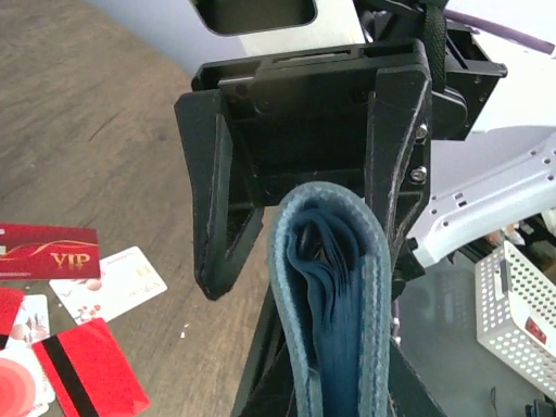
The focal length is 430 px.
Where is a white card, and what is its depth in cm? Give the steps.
Pixel: (129, 282)
Opposite edges: (65, 307), (153, 269)
Apparent size = sqrt((153 - 65)^2 + (307 - 269)^2) = 96 px
True size: about 8.2 cm
Distance from the camera = focal length * true size / apparent size = 430 * 8.2 / 96 = 36.7 cm
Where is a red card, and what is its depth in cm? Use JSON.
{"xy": [23, 252], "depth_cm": 35.0}
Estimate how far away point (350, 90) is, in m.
0.17
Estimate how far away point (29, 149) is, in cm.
41.0
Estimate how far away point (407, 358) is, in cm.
57.7
